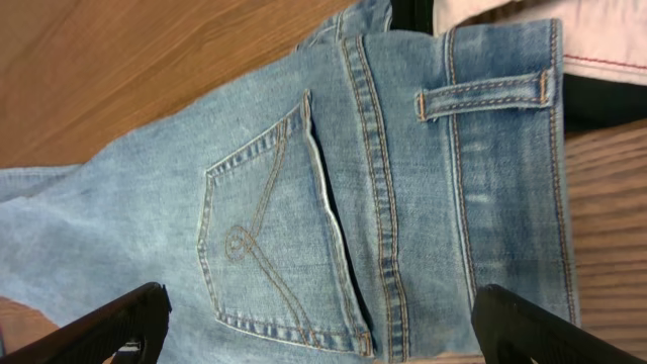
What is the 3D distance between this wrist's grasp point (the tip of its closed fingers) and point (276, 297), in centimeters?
15.9

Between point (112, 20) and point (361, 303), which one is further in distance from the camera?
point (112, 20)

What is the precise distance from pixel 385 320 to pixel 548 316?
5.45 inches

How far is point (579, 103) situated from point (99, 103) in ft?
1.551

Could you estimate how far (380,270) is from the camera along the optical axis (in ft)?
0.628

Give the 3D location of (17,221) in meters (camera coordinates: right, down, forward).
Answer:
(-0.451, 0.062, 0.484)

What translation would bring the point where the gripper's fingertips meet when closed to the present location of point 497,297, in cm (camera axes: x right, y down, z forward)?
(4.5, -0.5, -1.2)

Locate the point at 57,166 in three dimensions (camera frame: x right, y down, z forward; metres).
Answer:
(-0.365, -0.020, 0.450)

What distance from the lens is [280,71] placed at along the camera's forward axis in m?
0.223

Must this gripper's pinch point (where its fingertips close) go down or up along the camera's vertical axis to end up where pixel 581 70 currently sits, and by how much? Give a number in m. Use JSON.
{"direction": "up", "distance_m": 0.085}

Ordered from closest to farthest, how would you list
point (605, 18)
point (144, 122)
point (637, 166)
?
1. point (605, 18)
2. point (637, 166)
3. point (144, 122)

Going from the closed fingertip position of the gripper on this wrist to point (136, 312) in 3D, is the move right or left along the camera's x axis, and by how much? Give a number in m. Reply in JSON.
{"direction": "left", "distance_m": 0.045}

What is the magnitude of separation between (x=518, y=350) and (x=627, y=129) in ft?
0.512

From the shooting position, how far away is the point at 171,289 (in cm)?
31.9

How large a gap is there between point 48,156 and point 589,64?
0.600m

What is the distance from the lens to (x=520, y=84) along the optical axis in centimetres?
14.5

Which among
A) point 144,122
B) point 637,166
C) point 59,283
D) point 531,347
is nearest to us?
point 531,347

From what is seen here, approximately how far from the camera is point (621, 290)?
0.166 metres

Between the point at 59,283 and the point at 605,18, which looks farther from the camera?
the point at 59,283

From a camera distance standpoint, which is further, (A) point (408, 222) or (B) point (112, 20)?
(B) point (112, 20)

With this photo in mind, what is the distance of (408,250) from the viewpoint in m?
0.182

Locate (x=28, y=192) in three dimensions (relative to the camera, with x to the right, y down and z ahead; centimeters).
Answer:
(-42.6, 1.8, 47.4)

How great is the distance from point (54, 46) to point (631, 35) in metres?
0.622

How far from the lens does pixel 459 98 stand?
15.8 cm

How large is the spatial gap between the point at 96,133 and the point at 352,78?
14.48 inches

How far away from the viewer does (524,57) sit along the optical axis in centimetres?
14.3

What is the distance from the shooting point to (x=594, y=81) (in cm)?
14.8
